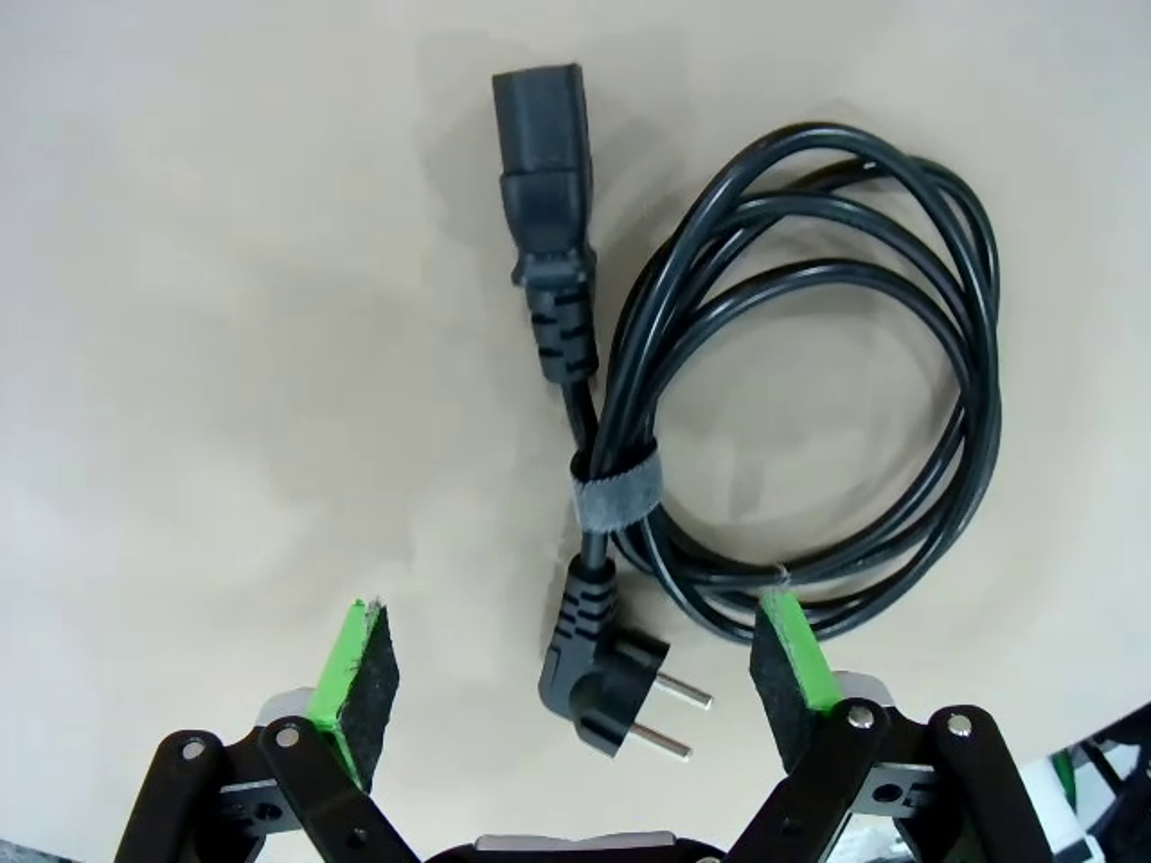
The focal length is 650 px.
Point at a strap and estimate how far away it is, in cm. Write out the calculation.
Location: (615, 491)
Edges: (578, 513), (660, 477)
Apparent size = √((660 - 578)² + (513 - 477)²) = 90 px
Real size ≈ 2.0 cm
Depth = focal length · real size / apparent size = 650 · 2.0 / 90 = 14.4 cm
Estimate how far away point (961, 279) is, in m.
0.132
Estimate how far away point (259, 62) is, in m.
0.108
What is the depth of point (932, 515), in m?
0.171
